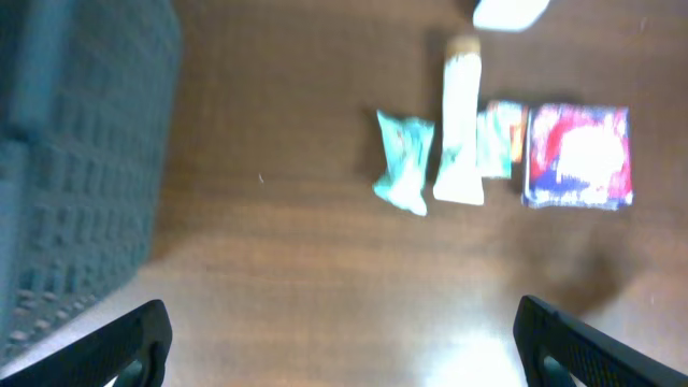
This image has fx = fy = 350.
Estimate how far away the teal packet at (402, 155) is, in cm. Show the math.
Physical span ≈ 11.4 cm
Opposite edges: (398, 207), (405, 120)
Span in the image = √((405 − 398)² + (207 − 120)²) = 87 px
Distance = focal length × physical span / span in the image = 350 × 11.4 / 87 = 45.9 cm
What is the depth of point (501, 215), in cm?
49.0
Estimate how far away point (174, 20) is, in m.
0.41
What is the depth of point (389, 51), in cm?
49.0
